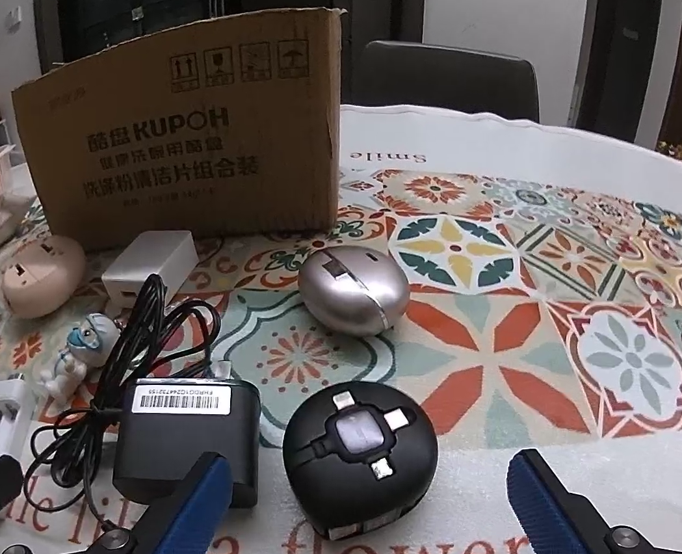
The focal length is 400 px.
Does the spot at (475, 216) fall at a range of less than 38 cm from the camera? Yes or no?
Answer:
yes
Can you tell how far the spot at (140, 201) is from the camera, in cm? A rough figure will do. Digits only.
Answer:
25
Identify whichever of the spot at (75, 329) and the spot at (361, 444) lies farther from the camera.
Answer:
spot at (75, 329)
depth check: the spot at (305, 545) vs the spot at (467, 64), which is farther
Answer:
spot at (467, 64)
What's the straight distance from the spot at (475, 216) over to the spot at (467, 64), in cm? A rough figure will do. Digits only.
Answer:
58
